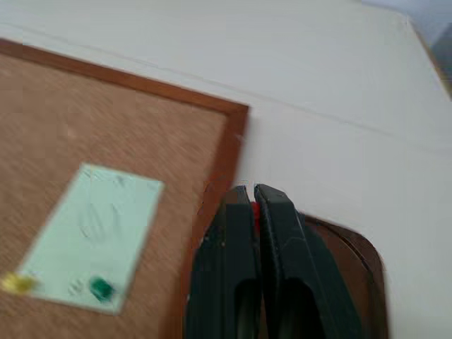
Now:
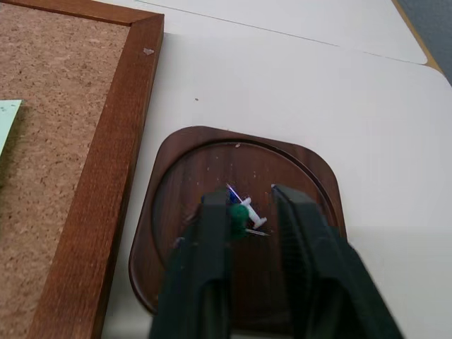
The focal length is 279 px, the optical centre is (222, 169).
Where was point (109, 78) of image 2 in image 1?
[210, 158]
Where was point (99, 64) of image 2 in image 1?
[204, 145]
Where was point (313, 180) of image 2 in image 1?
[363, 262]
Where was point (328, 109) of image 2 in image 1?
[381, 197]
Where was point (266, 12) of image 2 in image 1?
[332, 101]
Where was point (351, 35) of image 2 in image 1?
[408, 126]
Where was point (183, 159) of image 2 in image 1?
hidden
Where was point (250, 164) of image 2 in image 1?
hidden
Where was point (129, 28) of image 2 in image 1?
[226, 116]
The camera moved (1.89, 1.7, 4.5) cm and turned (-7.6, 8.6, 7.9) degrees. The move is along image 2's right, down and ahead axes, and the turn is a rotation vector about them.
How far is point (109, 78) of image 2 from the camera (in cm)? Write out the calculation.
In image 1: (210, 158)
Lens distortion: small
Without the rotation = (210, 158) rotated by (7.6, -8.6, -7.9) degrees = (163, 125)
Parallax in x = 163 - 109 = 54 px
Pixels from centre = 163 - 222 = -59 px
Depth = (focal length · move right - pixels from centre · move ahead) / parallax = (279 · 1.89 - (-59) · 4.5) / 54 = (527.31 - (-265.5)) / 54 = 792.81 / 54 = 14.7 cm
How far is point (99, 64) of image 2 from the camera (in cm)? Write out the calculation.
In image 1: (204, 145)
Lens distortion: small
Without the rotation = (204, 145) rotated by (7.6, -8.6, -7.9) degrees = (155, 112)
Parallax in x = 155 - 99 = 56 px
Pixels from centre = 155 - 222 = -67 px
Depth = (focal length · move right - pixels from centre · move ahead) / parallax = (279 · 1.89 - (-67) · 4.5) / 56 = (527.31 - (-301.5)) / 56 = 828.81 / 56 = 14.8 cm
